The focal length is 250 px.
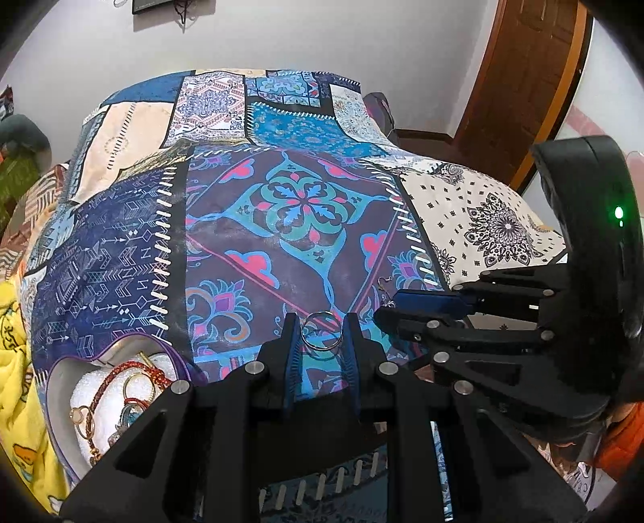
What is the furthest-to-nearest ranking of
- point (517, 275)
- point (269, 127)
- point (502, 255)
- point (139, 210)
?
point (269, 127) > point (502, 255) > point (139, 210) > point (517, 275)

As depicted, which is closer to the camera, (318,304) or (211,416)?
(211,416)

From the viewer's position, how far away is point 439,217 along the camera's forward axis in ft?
0.72

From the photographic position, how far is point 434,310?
146mm

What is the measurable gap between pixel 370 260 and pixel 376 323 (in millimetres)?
49

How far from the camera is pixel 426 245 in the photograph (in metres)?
0.20

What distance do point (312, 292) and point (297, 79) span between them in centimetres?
63.2

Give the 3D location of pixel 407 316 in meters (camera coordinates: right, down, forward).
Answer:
(0.050, 0.034, 0.136)

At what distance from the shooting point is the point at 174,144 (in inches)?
11.46

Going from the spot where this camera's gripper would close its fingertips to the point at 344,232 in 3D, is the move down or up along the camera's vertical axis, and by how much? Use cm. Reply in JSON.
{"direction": "up", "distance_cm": 5.5}

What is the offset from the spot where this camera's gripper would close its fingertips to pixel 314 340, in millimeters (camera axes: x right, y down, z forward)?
(-5, 13, 10)

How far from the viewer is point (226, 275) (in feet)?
0.49

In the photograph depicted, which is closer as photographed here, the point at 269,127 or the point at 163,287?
the point at 163,287

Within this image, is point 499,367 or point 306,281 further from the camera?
point 306,281

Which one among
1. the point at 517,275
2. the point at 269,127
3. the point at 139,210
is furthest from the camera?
the point at 269,127

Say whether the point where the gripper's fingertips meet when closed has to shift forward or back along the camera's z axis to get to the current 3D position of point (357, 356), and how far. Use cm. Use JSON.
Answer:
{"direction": "back", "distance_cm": 4.3}

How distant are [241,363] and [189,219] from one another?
0.365 feet

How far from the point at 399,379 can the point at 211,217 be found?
0.527 ft

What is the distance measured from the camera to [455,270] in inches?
7.90

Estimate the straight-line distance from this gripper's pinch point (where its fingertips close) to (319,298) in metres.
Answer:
0.03

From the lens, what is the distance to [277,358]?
87 mm

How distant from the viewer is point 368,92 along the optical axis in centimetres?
132.1

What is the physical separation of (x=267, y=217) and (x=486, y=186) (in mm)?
262

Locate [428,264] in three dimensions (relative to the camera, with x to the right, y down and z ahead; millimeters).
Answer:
(89, 5, 195)

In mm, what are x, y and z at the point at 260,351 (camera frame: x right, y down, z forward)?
(-25, 36, 91)

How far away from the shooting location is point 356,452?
9.8 centimetres

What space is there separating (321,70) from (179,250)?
56.63 inches
